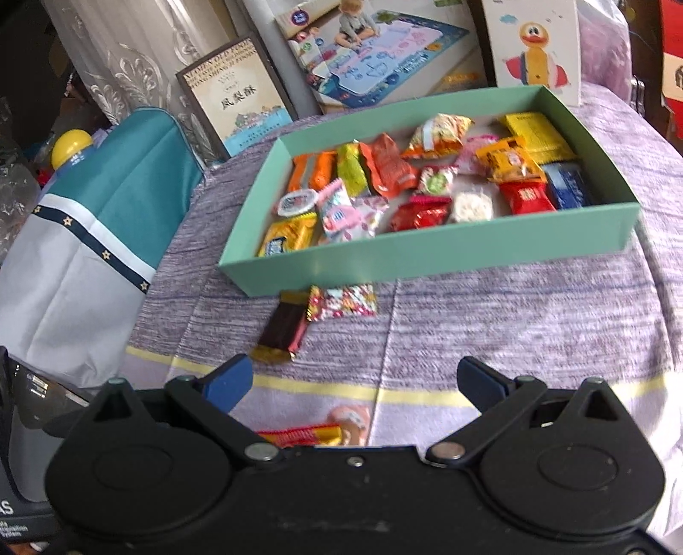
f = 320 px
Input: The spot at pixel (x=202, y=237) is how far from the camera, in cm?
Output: approximately 44.1 cm
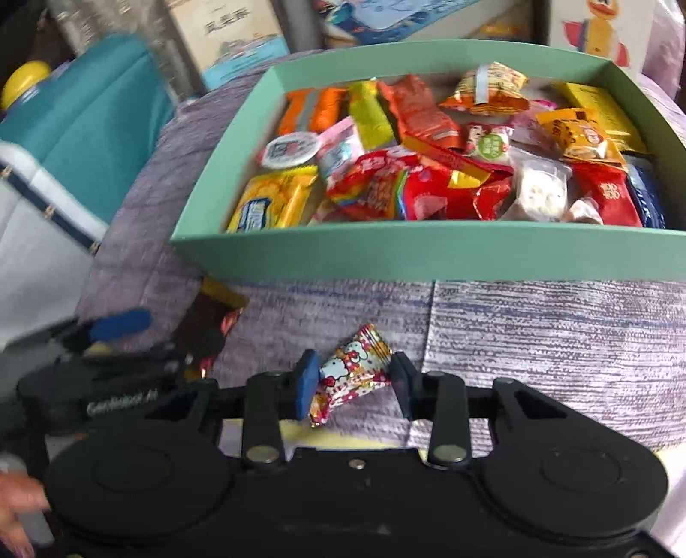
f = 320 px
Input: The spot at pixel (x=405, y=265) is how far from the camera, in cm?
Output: approximately 17.2 cm
